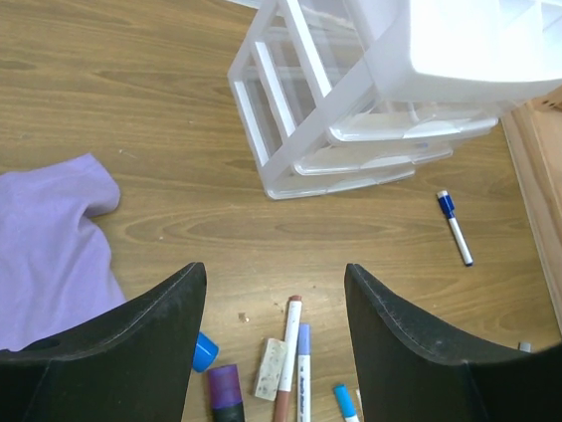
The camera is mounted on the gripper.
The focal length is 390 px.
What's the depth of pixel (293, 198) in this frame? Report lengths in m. 0.449
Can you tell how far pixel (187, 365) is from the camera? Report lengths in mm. 125
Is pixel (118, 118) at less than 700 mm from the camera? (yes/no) Yes.
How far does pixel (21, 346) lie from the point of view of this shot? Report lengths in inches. 10.5
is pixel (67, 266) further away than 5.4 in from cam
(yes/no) Yes.
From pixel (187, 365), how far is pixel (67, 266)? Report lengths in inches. 8.1
